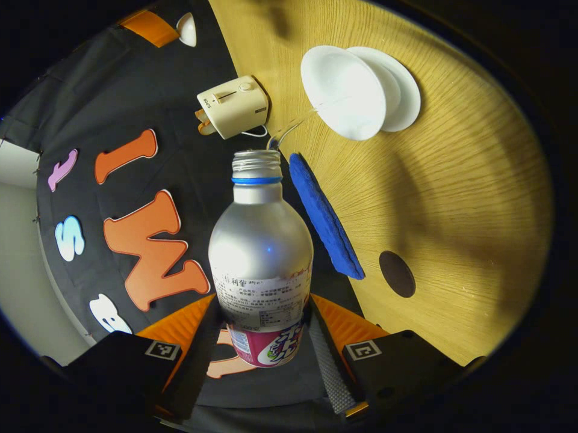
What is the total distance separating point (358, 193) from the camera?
272 millimetres

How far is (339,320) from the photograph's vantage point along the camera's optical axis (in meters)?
0.094

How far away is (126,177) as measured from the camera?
449mm

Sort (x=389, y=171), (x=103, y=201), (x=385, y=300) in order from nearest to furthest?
(x=389, y=171), (x=385, y=300), (x=103, y=201)

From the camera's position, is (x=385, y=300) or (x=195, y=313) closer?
(x=195, y=313)

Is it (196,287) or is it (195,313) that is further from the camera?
(196,287)

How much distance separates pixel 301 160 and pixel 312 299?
35.8cm

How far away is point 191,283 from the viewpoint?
0.435 meters

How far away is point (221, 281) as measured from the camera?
8.5 centimetres

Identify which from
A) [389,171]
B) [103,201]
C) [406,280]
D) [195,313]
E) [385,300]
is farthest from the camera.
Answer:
[103,201]

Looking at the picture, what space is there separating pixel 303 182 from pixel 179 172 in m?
0.360

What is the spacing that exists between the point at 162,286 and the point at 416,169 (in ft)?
1.974

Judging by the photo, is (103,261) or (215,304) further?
(103,261)

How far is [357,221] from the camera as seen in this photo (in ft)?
1.030

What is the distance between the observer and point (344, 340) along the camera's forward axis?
73 millimetres

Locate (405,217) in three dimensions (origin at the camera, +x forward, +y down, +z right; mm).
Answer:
(190, 0, 133)

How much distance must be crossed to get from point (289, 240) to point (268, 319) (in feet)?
0.160

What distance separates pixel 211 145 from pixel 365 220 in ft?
1.610

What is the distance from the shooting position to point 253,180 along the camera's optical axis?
0.084 metres

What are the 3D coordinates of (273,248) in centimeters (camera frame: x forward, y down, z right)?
(8.1, 1.6, -0.6)

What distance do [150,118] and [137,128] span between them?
5.9 centimetres

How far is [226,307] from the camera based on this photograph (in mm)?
91

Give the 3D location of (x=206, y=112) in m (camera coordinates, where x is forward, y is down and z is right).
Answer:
(0.305, -0.239, -0.155)
